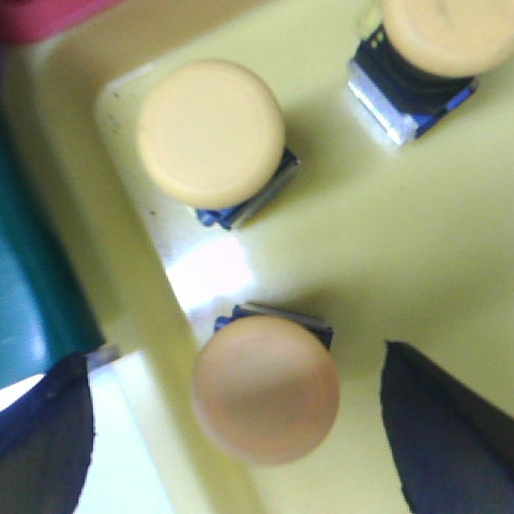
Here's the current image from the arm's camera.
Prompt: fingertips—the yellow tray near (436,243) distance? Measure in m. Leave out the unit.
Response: 0.122

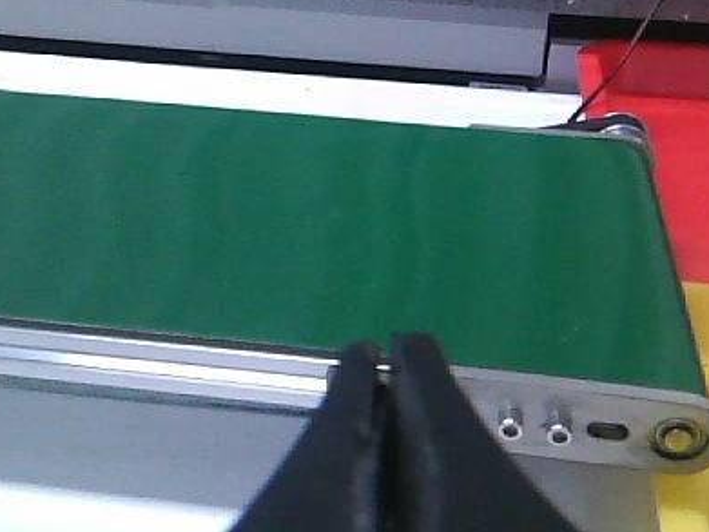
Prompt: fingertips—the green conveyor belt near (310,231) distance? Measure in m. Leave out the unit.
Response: 0.205

